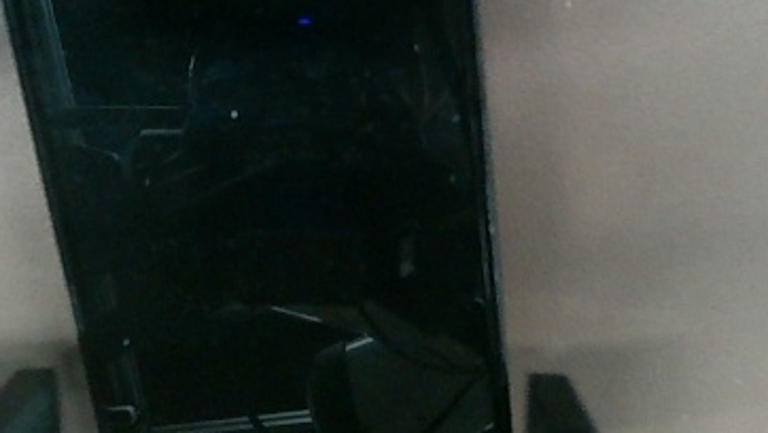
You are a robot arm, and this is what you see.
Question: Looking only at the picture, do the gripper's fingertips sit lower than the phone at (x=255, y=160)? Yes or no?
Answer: Yes.

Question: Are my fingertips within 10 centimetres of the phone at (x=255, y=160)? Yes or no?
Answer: Yes.

